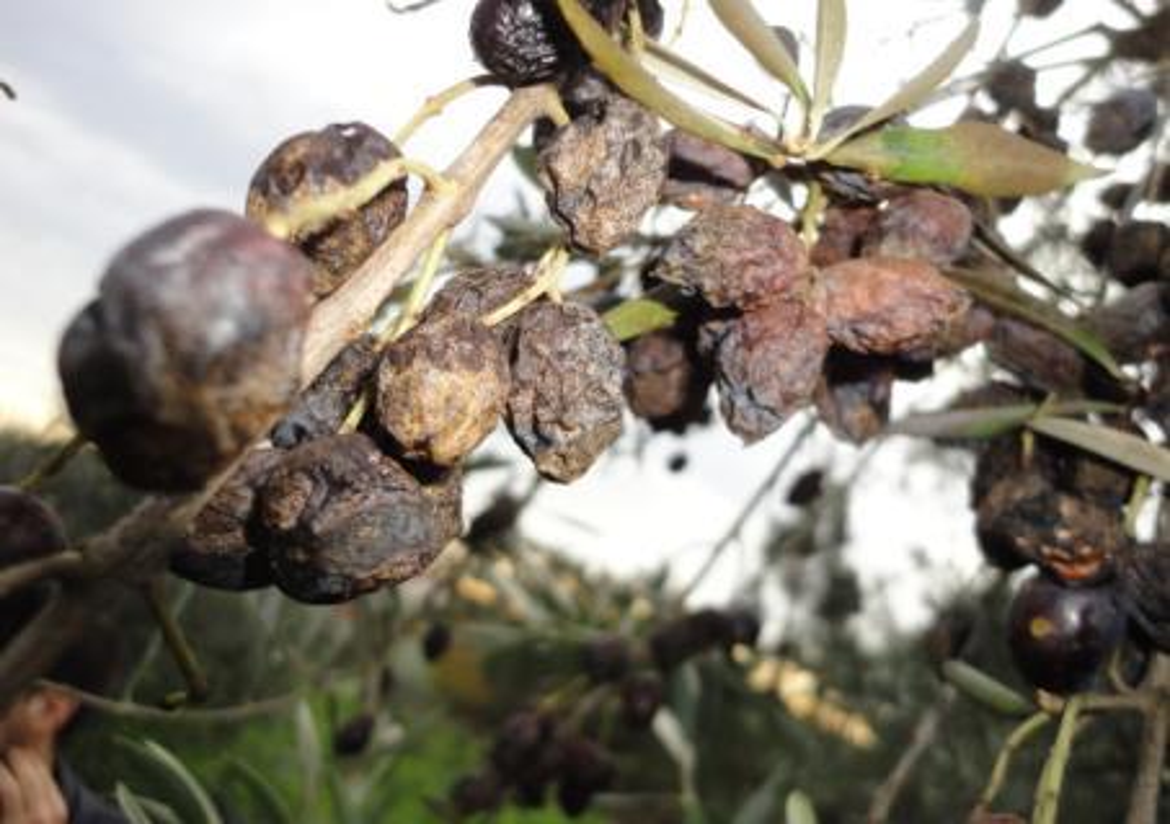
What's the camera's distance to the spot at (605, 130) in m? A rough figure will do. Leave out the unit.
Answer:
0.18
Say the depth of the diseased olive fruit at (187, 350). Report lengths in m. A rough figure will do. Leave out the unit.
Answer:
0.13
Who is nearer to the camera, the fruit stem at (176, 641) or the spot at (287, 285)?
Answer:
spot at (287, 285)
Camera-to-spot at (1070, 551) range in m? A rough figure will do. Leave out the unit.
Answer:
0.24
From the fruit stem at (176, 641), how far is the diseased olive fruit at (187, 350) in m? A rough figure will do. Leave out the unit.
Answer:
0.04
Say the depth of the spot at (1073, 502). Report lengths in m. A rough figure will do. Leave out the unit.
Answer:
0.23
